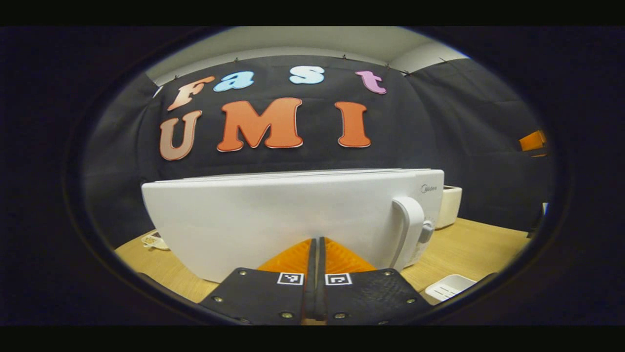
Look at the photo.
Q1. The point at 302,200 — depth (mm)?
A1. around 138 mm

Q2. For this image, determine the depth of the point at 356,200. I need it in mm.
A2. around 144 mm

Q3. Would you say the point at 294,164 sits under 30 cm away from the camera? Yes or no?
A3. no

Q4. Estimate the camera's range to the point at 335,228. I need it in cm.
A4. around 14.5 cm

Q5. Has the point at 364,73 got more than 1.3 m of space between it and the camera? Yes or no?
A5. no

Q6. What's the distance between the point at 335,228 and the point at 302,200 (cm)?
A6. around 4.6 cm

